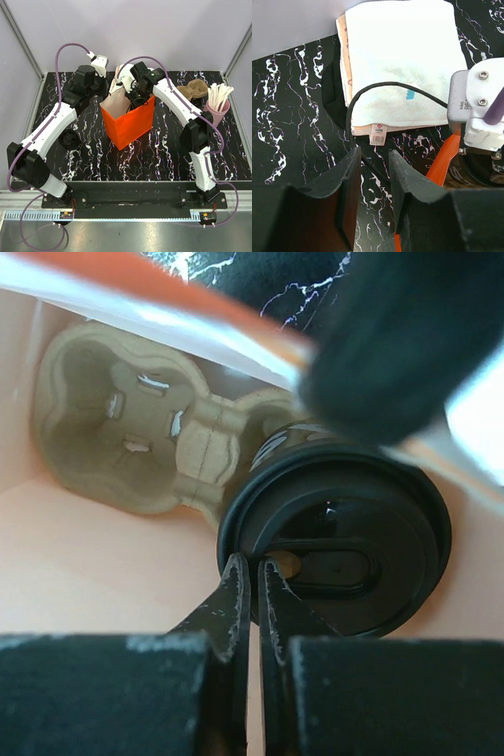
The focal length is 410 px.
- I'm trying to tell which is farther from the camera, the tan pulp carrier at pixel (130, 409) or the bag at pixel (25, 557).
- The tan pulp carrier
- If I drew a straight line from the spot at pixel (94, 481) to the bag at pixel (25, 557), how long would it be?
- 6.8 centimeters
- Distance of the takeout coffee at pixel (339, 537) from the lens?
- 14.7 centimeters
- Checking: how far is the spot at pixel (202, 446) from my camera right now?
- 25.7 centimeters
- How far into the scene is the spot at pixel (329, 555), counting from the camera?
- 15.1 centimeters
